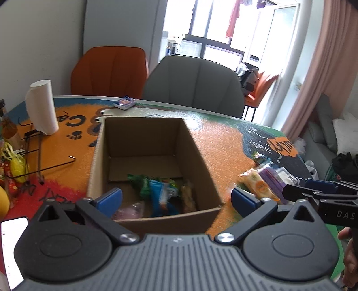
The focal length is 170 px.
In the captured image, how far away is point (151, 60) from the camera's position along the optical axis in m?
0.88

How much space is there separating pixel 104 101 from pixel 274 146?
619mm

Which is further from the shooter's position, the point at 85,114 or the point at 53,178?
the point at 85,114

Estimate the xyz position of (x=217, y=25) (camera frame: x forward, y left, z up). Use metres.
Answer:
(2.373, -0.743, 2.309)

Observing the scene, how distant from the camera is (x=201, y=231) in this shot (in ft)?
0.67

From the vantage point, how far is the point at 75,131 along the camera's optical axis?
0.39 m

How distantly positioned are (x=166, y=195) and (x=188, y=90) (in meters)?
0.62

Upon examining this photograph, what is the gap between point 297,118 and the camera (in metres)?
1.55

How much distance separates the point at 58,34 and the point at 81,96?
497 mm

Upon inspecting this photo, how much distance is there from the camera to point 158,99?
0.70 metres

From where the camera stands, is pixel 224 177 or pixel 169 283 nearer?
pixel 169 283

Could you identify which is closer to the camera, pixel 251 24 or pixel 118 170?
pixel 118 170

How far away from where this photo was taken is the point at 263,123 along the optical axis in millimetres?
1904

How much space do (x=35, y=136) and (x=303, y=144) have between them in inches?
88.98

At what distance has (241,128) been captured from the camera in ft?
1.82

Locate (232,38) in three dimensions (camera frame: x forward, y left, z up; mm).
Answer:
(2501, -1042, 2110)

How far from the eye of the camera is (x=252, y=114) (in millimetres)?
1950

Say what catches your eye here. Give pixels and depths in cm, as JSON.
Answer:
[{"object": "cardboard box", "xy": [154, 143], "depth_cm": 33.6}]
